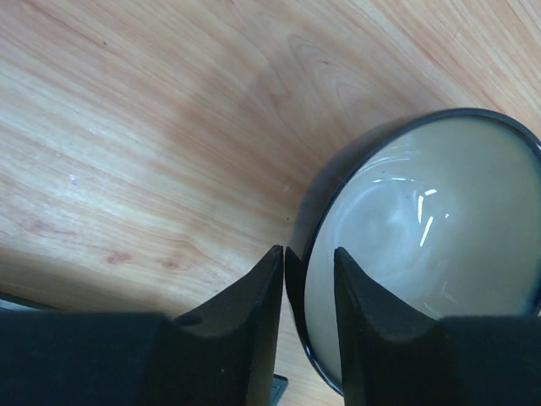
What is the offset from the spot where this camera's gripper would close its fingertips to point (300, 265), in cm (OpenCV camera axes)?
(-0.5, 0.0, -3.0)

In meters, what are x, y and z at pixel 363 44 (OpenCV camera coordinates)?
(0.045, -0.076, 0.172)

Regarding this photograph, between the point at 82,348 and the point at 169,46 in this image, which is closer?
the point at 82,348

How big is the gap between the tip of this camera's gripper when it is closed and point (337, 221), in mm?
24

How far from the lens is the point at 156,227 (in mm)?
167

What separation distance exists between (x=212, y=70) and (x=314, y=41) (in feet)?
0.158

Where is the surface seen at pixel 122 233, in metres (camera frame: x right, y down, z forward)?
(-0.063, 0.013, 0.164)

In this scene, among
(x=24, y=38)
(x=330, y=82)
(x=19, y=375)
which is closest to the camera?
(x=19, y=375)

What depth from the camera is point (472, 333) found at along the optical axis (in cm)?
3.1

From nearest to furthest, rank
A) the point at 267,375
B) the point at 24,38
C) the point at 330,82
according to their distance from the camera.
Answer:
the point at 267,375 < the point at 24,38 < the point at 330,82

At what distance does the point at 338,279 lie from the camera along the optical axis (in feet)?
0.379

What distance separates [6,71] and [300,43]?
0.113 meters

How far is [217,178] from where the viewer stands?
0.169 m

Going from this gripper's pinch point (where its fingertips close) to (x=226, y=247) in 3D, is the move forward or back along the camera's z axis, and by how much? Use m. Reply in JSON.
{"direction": "forward", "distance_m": 0.029}

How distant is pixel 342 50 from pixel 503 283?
5.17 inches

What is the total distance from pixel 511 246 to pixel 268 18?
14.7 centimetres

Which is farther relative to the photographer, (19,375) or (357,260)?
(357,260)

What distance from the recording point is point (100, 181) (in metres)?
0.157

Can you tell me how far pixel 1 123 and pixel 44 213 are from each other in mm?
36

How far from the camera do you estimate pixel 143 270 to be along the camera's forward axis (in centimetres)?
16.9

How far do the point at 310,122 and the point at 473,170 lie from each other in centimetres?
7.6

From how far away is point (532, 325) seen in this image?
1.23 inches

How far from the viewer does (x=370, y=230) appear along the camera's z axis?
17.0 cm

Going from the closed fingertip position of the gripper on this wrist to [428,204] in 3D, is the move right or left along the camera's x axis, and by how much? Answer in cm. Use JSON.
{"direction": "right", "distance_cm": 5.8}

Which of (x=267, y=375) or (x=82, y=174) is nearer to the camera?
(x=267, y=375)

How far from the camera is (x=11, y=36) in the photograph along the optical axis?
13.9 centimetres

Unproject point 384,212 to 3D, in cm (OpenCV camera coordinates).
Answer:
(5.4, 0.5, 16.7)
